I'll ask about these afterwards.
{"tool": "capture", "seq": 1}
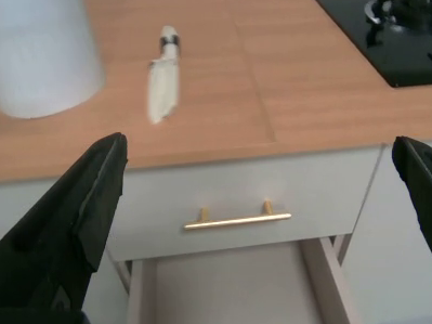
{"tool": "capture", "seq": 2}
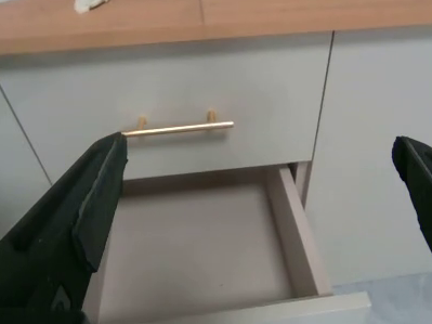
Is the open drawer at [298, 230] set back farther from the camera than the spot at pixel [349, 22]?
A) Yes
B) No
A
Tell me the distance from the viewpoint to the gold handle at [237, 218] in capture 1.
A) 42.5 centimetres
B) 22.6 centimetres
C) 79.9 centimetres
A
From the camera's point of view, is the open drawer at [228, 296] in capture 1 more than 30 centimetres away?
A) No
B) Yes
B
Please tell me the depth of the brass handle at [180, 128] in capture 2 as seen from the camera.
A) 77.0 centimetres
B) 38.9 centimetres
B
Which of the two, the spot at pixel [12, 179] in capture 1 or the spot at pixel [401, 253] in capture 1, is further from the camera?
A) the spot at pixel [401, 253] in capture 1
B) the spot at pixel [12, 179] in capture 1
A
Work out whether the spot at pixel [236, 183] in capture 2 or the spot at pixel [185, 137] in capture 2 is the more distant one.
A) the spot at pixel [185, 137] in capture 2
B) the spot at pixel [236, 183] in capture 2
B
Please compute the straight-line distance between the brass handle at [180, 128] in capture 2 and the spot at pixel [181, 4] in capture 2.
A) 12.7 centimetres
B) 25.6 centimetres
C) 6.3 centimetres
A
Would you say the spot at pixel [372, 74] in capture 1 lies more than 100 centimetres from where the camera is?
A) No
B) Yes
A
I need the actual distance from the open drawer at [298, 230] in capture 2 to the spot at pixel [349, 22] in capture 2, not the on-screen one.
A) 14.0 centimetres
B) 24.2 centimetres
B
